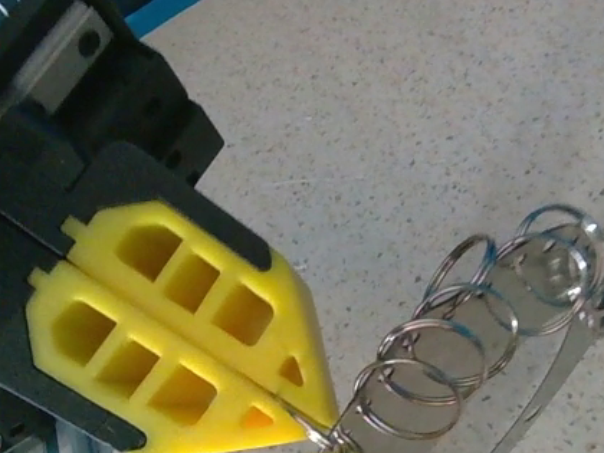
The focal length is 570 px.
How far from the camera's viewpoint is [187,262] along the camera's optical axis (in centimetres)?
11.4

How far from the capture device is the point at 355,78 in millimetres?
404

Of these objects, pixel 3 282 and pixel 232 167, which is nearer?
pixel 3 282

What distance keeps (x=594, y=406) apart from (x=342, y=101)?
0.25m

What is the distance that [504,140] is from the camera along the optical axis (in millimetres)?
324

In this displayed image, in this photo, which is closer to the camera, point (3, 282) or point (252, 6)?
point (3, 282)

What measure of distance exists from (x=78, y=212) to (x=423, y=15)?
0.36 meters

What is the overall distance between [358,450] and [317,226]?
0.23 metres

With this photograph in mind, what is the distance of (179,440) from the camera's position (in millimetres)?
109

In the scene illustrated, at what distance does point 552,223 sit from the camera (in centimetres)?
28.2

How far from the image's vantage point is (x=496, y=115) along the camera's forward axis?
337mm

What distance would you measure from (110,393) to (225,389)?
0.071ft

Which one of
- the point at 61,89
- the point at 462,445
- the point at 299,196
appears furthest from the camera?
the point at 299,196

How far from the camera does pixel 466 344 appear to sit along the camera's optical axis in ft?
0.38

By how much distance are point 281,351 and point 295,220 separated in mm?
239

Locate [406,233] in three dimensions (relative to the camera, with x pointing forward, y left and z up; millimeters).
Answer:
(314, -59, -4)

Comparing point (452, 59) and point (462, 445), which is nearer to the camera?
point (462, 445)

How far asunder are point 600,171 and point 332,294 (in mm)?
156

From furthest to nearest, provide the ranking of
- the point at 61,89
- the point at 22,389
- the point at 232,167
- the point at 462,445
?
1. the point at 232,167
2. the point at 462,445
3. the point at 61,89
4. the point at 22,389

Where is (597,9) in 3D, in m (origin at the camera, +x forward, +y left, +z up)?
(0.354, -0.186, 0.137)

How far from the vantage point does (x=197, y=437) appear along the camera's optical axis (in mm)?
109

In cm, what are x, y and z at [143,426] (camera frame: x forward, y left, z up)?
(10.8, 3.1, -3.9)

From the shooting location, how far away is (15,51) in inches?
4.83
